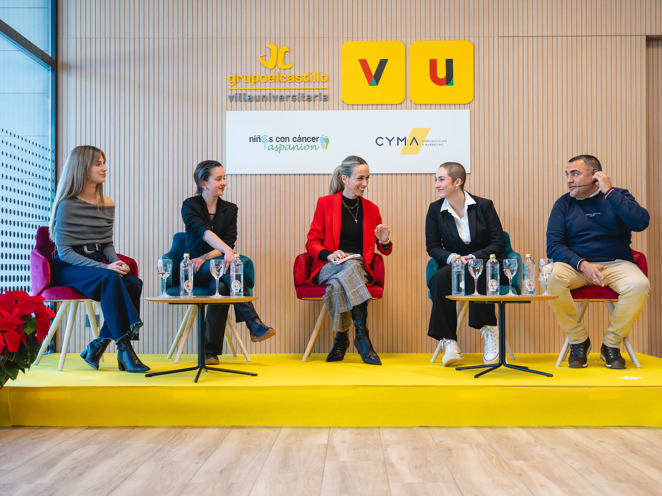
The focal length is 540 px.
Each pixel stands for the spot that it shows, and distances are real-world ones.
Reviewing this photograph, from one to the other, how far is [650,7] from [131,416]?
449cm

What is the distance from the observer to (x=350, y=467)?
2.01 metres

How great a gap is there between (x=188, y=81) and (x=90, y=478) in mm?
3040

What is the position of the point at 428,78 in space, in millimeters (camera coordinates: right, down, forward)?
(738, -1279, 4055)

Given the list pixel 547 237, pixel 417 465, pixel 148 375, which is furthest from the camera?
pixel 547 237

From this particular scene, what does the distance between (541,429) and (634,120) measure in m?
2.68

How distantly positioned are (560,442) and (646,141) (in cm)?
284

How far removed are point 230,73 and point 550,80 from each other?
242cm

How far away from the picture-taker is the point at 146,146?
4.12 meters

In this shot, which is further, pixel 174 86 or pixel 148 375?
pixel 174 86

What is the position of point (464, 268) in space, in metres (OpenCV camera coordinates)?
(0.82, 0.12, 3.28)

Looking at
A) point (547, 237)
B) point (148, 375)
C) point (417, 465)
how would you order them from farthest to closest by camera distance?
point (547, 237)
point (148, 375)
point (417, 465)

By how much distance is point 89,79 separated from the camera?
4151 millimetres

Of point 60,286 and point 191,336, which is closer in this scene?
point 60,286

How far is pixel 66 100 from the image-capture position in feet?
13.6

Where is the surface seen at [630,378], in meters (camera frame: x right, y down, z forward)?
(1.52, 0.66, 2.71)

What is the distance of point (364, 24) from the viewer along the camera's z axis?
4.09 m

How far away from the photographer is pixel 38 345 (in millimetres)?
2507

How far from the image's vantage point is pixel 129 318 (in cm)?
291

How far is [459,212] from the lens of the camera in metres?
3.48

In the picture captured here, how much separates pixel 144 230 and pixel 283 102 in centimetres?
143

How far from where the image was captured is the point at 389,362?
340 cm

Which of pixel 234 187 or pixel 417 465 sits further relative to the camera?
pixel 234 187
